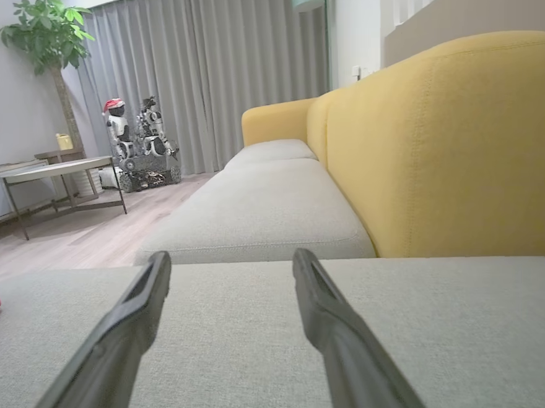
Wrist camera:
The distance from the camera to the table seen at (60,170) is 1.93 metres.
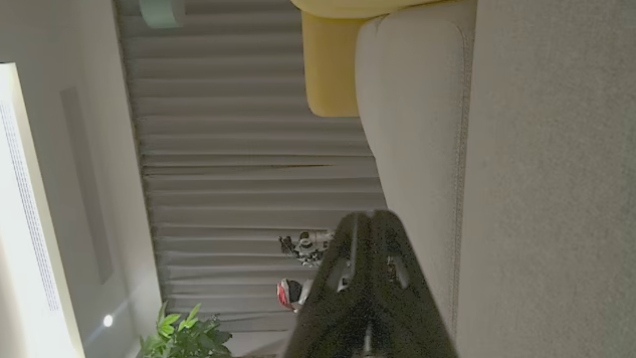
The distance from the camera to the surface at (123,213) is 4.18 metres.
